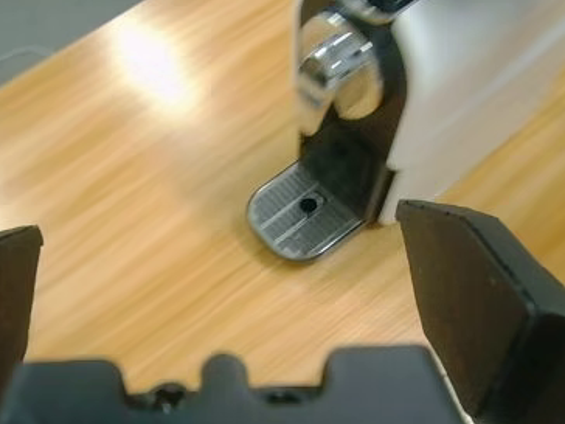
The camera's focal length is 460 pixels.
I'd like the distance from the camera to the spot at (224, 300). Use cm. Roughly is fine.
About 39 cm
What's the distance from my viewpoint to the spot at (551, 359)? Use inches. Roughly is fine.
About 3 in
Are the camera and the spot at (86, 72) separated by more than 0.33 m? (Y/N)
Y
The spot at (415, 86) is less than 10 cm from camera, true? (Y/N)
N
